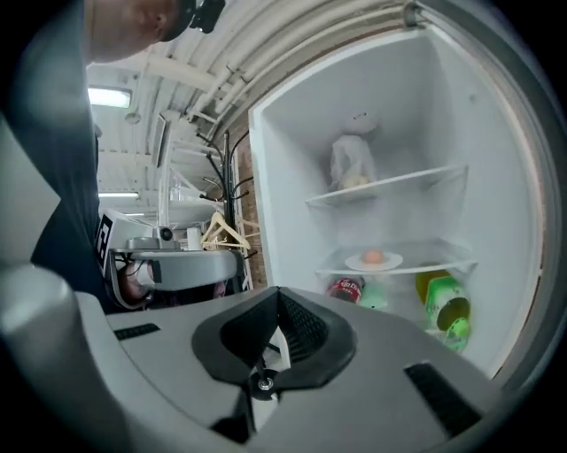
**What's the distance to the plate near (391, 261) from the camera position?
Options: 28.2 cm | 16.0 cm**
28.2 cm

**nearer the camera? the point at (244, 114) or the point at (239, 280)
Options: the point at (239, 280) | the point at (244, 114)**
the point at (239, 280)

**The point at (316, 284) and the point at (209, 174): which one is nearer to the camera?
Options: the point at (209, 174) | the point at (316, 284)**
the point at (316, 284)

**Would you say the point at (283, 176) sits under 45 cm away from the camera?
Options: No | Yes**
Yes

